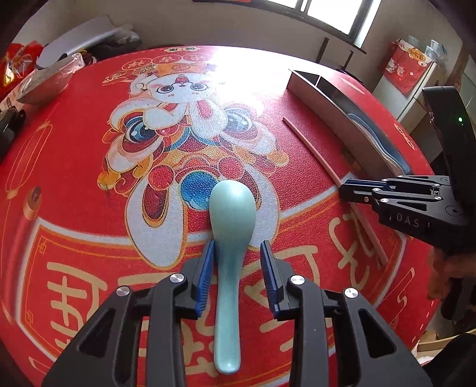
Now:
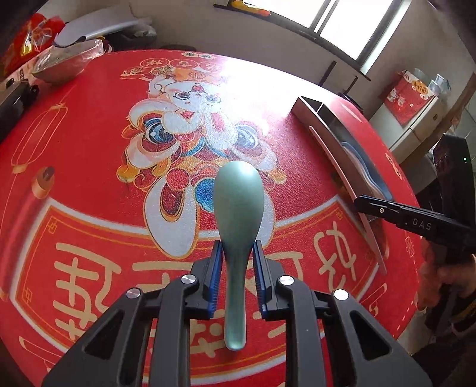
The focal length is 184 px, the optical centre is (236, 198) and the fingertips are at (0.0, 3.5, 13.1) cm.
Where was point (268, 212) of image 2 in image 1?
[270, 201]
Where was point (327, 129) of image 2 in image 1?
[329, 101]
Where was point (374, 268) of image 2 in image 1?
[400, 253]
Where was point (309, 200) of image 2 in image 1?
[319, 182]
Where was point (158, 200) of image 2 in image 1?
[140, 204]
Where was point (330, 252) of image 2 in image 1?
[349, 240]
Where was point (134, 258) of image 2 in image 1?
[119, 272]
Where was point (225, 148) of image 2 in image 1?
[213, 135]
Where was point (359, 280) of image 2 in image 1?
[385, 269]
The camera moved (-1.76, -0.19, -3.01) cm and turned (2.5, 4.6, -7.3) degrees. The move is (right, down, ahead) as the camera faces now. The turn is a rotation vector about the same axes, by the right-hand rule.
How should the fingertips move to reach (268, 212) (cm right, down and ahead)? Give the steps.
In image 1: (270, 201)
Lens distortion: small
Corrected for the turn = (270, 201) rotated by (-2.5, -4.6, 7.3) degrees = (254, 212)
Parallax in x = 254 - 268 = -14 px
Pixels from centre = 254 - 236 = 18 px
Depth = (focal length * move right - pixels from centre * move ahead) / parallax = (184 * (-1.76) - 18 * (-3.01)) / (-14) = (-323.84 - (-54.18)) / (-14) = -269.66 / (-14) = 19.3 cm
Right of the camera = (x - centre x) * depth / focal length = (268 - 236) * 19.3 / 184 = 3.4 cm
Down from the camera = (y - centre y) * depth / focal length = (212 - 198) * 19.3 / 184 = 1.5 cm
From the fingertips = (right, down, depth) - fingertips = (3.4, 1.5, 19.3) - (0.0, 3.5, 13.1) = (3.4, -2.0, 6.2) cm
Between the fingers? no
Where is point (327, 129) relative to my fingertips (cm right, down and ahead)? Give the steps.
In image 1: (329, 101)
Lens distortion: too large to triangulate
Depth by eye ~ 26.9 cm
Right of the camera ~ 15.4 cm
Down from the camera ~ -11.7 cm
From the fingertips = (right, down, depth) - fingertips = (15.4, -11.7, 26.9) - (0.0, 3.5, 13.1) = (15.4, -15.2, 13.8) cm
Between the fingers? no
